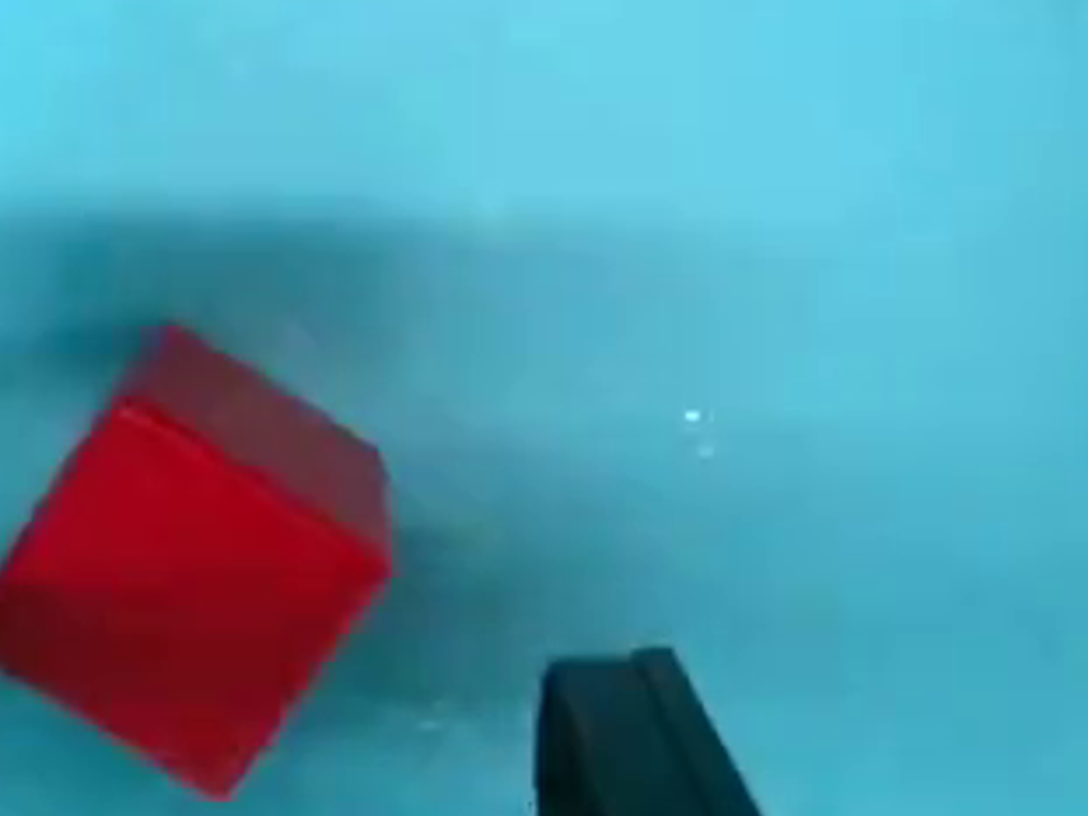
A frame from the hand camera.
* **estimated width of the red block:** 1.9 inches
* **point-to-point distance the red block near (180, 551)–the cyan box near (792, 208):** 4.9 inches
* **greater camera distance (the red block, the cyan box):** The cyan box
